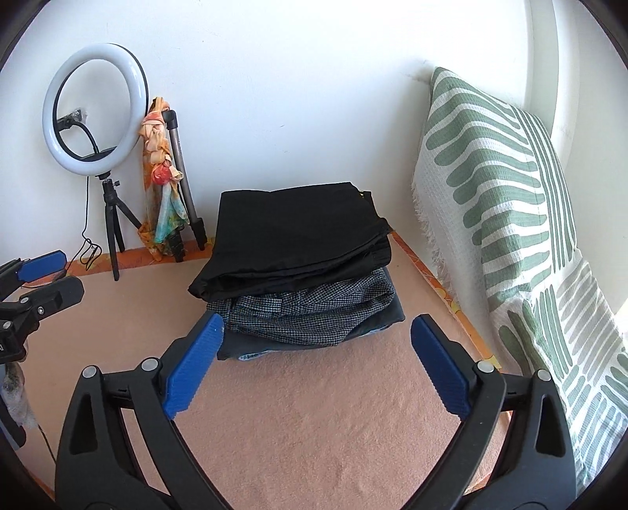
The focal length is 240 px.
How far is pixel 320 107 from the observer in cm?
43.8

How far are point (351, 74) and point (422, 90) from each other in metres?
0.199

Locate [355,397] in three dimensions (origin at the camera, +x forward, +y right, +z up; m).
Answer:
(0.261, 0.052, -0.190)

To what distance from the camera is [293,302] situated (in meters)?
0.273

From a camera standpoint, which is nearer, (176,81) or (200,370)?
(200,370)

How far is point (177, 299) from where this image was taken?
1.231ft

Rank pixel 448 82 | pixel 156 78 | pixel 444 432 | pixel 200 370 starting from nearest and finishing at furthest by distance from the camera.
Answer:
pixel 200 370 → pixel 444 432 → pixel 156 78 → pixel 448 82

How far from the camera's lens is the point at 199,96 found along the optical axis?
0.351 meters

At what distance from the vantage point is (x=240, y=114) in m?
0.399

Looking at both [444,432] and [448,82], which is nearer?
[444,432]

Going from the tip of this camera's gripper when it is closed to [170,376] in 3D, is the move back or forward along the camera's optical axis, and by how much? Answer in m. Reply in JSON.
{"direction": "back", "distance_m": 0.070}

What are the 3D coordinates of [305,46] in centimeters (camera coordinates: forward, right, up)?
(35.0, -1.9, 39.3)

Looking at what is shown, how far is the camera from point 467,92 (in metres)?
0.349

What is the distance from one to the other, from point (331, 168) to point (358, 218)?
0.246m

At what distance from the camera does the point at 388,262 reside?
28.9 cm

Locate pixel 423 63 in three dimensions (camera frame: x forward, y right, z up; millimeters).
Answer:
(421, 269, 457)

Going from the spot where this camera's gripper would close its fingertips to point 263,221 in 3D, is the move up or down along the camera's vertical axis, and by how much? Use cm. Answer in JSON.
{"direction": "up", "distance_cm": 7.6}

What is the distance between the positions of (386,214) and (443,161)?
23.9cm

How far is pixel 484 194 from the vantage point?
0.352 m

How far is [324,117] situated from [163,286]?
0.470 meters

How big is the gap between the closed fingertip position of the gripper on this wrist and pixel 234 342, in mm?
186

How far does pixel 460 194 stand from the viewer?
0.412 meters

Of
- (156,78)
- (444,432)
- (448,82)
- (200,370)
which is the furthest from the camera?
(448,82)

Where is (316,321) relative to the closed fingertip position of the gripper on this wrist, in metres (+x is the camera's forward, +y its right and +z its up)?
(0.145, 0.001, -0.050)

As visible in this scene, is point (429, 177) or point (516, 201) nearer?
point (516, 201)

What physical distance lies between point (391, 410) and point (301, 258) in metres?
0.226

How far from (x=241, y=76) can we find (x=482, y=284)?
0.607 m
